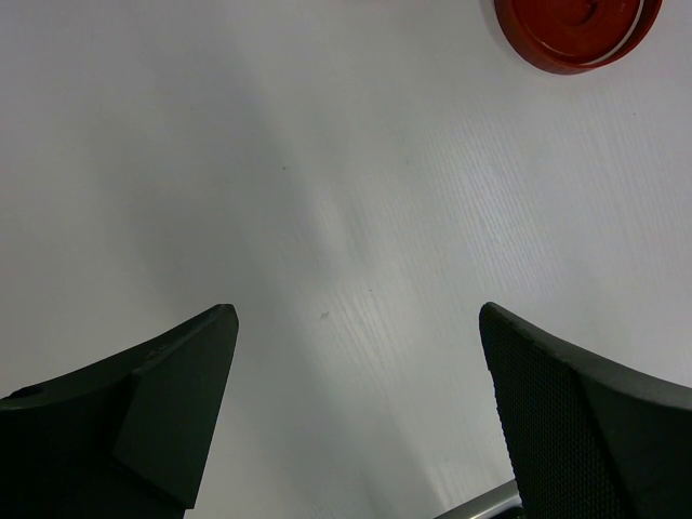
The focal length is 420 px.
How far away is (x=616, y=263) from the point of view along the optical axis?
1.079 feet

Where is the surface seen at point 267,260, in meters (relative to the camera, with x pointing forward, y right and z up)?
(0.294, -0.058, 0.000)

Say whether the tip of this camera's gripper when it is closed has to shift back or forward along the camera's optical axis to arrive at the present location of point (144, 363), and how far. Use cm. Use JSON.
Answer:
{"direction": "back", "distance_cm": 5.8}

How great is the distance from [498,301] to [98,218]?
0.288 meters

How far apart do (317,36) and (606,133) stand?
22.3cm

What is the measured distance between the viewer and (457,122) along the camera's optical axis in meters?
0.299

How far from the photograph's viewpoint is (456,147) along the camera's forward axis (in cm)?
30.1

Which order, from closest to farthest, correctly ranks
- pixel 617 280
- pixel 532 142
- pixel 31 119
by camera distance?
pixel 31 119 < pixel 532 142 < pixel 617 280

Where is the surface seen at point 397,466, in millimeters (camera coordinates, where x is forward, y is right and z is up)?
(327, 36, -161)

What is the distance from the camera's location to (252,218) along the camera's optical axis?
0.289 meters

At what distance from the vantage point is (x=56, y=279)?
0.912ft

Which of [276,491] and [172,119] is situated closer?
[172,119]

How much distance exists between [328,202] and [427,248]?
7.9 cm

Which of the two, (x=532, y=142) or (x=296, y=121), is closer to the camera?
(x=296, y=121)

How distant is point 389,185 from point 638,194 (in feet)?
0.646

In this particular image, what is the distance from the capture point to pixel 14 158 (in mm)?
265

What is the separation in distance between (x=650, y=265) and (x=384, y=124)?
240 millimetres

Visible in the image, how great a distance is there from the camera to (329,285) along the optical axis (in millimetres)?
302

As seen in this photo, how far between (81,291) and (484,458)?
324 millimetres

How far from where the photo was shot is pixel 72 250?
0.277m

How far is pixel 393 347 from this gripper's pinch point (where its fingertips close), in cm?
17.3

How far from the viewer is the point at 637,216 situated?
1.069 feet

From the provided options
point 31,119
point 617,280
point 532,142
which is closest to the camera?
point 31,119

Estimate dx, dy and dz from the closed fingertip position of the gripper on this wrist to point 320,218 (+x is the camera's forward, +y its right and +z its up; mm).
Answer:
(146, -22, 48)

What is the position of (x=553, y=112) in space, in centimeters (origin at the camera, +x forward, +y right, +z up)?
(30.7, 14.8, 10.8)

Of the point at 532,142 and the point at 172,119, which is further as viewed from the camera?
the point at 532,142

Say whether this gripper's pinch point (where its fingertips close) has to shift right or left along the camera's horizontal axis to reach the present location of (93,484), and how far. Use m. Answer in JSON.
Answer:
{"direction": "left", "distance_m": 0.046}
